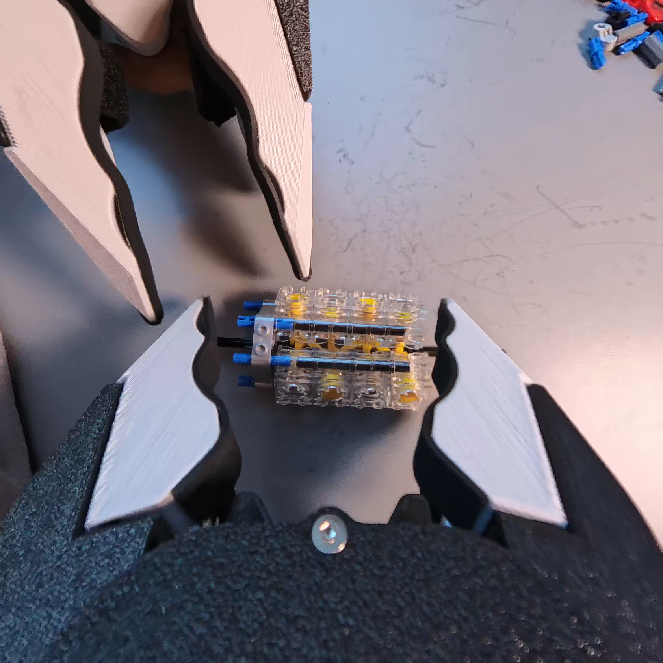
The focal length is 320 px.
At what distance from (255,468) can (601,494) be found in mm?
129

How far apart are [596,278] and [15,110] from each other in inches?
9.35

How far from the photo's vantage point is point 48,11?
3.22 inches

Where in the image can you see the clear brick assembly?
[346, 350]

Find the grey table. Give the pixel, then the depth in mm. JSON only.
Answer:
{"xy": [484, 196], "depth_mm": 170}

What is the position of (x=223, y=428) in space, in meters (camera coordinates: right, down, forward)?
(-0.025, 0.023, 0.074)

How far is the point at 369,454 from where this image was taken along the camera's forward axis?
0.496ft

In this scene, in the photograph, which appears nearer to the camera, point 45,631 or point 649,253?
point 45,631

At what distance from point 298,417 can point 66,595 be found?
0.108m

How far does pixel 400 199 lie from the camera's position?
170 mm

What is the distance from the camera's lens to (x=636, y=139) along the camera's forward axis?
6.88 inches

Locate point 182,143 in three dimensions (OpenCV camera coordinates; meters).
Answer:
(-0.082, -0.104, 0.174)

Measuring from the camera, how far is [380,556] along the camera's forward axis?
0.049m

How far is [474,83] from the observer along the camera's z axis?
18.0 cm

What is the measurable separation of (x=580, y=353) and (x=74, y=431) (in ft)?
0.662

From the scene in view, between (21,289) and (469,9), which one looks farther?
(469,9)

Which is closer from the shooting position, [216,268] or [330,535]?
[330,535]

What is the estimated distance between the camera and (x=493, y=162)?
17.3 cm

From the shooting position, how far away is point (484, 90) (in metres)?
0.179
